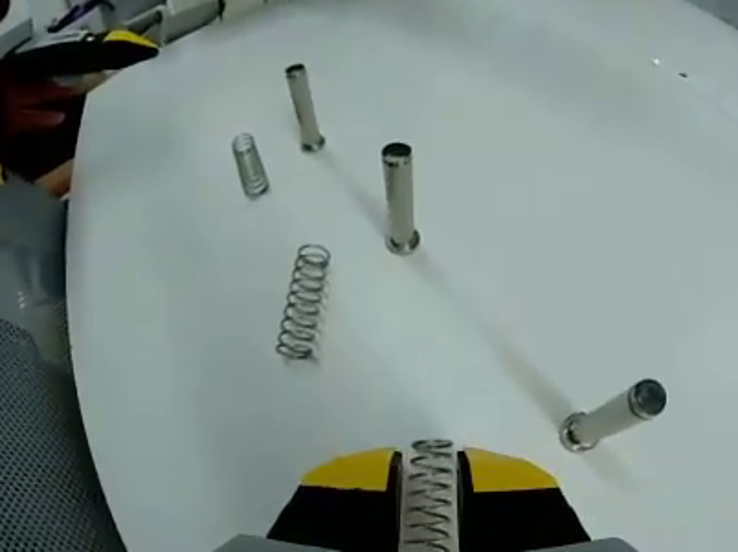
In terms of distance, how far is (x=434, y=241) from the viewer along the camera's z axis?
18.9 centimetres

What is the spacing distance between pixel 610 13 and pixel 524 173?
0.443 meters

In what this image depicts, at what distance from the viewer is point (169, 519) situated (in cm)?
12.8

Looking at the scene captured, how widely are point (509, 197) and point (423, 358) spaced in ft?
0.341

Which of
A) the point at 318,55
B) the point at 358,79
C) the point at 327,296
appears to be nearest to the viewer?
the point at 327,296

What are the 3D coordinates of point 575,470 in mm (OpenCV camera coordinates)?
(78, 76, 122)

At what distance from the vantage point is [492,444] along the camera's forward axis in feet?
0.439

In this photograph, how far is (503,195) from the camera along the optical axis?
0.201 metres

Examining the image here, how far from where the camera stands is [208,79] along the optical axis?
332mm

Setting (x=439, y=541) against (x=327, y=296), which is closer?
(x=439, y=541)

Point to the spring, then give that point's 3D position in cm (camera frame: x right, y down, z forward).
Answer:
[432, 523], at (2.1, 9.1, 12.0)

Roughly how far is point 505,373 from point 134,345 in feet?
0.600

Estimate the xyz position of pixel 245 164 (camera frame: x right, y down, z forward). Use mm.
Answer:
(-80, -71, 233)

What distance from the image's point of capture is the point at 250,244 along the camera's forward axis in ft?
0.666

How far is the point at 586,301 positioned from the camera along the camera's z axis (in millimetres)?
161

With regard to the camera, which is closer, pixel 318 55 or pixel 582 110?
pixel 582 110

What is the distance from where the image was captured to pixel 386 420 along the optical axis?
0.477 ft

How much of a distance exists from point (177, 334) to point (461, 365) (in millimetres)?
137
